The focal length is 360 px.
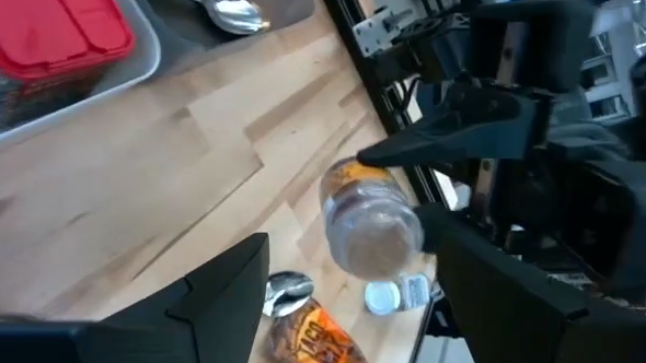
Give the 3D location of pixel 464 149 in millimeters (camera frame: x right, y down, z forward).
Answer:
(69, -16, 172)

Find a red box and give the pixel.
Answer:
[50, 30]

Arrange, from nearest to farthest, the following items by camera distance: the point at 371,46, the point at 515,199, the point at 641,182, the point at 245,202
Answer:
the point at 641,182 → the point at 515,199 → the point at 245,202 → the point at 371,46

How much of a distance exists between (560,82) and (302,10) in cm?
26.3

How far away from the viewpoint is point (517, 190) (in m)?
0.20

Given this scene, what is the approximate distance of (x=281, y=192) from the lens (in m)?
0.38

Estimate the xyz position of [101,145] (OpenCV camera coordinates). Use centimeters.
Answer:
(-15.7, -2.5, 25.0)

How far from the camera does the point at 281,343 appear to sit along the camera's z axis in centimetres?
33.2

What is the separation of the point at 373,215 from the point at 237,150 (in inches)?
9.26

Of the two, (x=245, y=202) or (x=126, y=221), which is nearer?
(x=126, y=221)

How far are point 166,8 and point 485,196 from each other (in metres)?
0.30

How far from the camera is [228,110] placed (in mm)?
346

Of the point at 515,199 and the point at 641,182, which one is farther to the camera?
the point at 515,199

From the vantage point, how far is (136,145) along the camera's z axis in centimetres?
26.9

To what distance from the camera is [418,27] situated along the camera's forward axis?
507 millimetres

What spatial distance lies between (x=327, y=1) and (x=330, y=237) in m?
0.49

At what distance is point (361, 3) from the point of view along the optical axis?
598mm

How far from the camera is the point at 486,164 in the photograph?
0.20 meters
